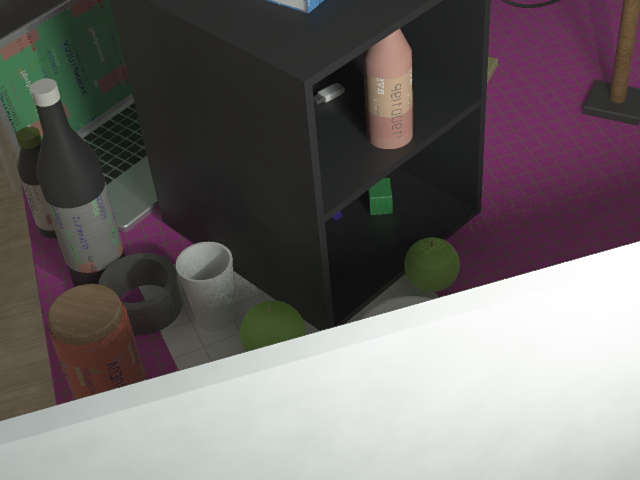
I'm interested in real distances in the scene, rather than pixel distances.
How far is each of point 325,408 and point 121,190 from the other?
800 mm

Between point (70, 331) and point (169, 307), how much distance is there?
0.198 metres

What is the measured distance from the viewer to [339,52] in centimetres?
106.0

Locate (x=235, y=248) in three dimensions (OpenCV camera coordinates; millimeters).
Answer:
(-107, 11, 1340)

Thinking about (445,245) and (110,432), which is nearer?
(110,432)

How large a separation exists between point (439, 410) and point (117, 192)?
2.621 ft

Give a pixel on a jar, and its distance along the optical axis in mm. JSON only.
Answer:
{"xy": [94, 341], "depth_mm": 1127}

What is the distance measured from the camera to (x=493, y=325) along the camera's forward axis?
0.774m

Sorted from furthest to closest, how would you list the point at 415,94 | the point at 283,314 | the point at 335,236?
the point at 335,236 > the point at 415,94 > the point at 283,314

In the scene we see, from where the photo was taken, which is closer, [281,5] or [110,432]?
[110,432]

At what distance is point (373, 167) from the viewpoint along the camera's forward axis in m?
1.212

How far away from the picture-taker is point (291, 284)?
1282mm

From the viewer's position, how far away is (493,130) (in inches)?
61.34

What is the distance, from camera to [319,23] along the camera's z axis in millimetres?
1101

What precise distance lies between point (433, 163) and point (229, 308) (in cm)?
35.2

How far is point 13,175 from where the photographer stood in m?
2.633

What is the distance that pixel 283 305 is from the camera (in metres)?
1.240

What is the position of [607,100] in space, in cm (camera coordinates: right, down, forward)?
(42.5, -20.6, 156.6)
